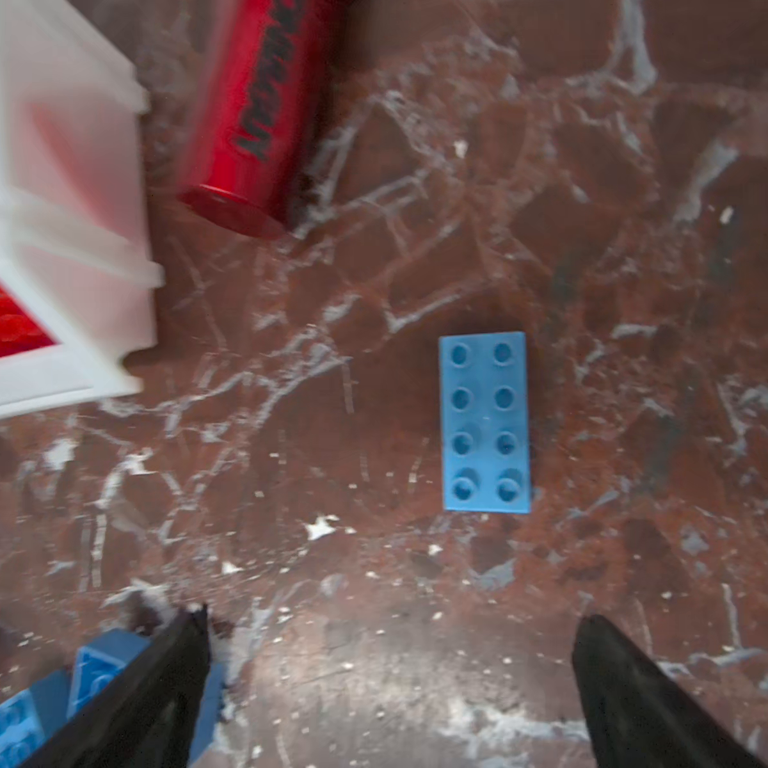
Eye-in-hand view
If this photo were placed immediately to the right of another photo, would the red spray bottle near (258,114) be closer to the join than to this photo's outer edge?
yes
Is it wrong to say that the red spray bottle near (258,114) sits left of the studs-up blue brick near (484,422) from the camera's point of view?
no
In the camera image, with column numbers increasing leftward, does the studs-up blue brick near (484,422) have a smaller or larger column number than the gripper?
smaller
